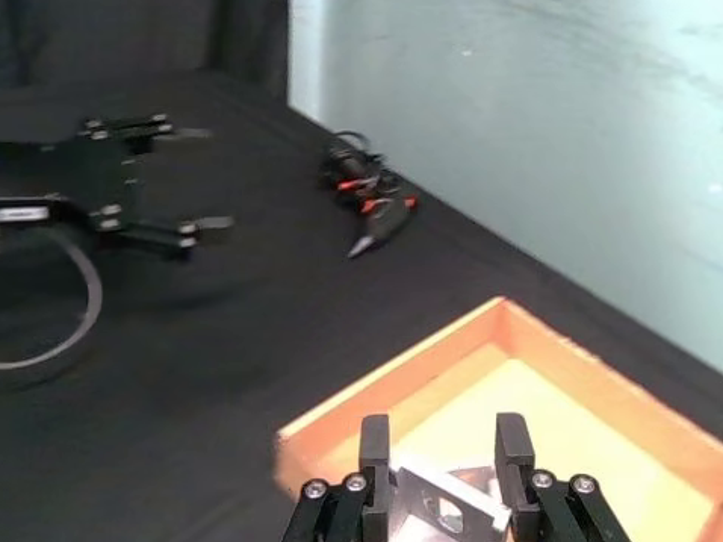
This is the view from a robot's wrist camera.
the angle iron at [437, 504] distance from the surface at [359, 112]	102.0 centimetres
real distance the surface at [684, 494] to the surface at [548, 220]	54.7 centimetres
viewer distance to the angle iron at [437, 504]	15.2 centimetres
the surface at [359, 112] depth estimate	110.7 centimetres
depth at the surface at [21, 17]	75.7 centimetres
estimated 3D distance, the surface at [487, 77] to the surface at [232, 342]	61.9 centimetres
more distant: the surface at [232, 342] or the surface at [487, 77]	the surface at [487, 77]
